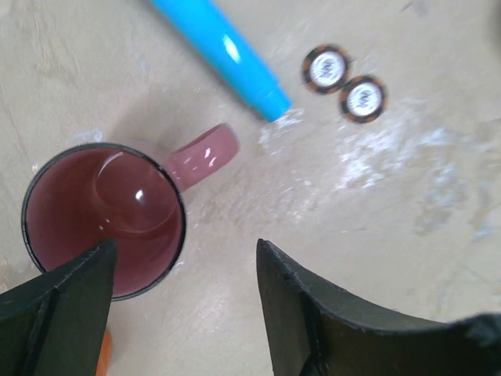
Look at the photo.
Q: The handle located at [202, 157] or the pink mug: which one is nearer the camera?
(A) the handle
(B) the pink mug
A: (A)
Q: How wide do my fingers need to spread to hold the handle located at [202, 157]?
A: 2.0 cm.
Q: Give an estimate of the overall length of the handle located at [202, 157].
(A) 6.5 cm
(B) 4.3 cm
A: (B)
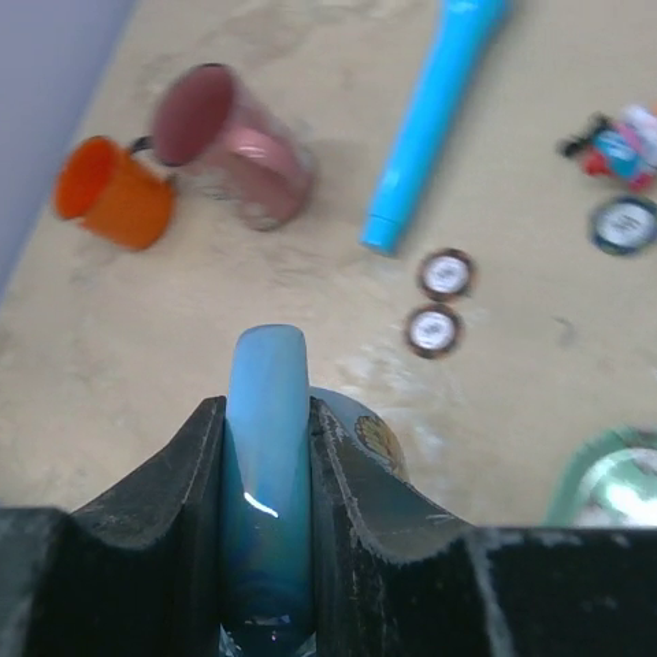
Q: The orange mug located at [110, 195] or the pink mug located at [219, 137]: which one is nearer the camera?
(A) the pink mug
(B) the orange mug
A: (A)
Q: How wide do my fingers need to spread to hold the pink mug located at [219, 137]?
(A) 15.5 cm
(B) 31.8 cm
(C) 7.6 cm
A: (C)
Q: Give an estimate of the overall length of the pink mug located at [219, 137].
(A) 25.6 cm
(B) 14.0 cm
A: (B)
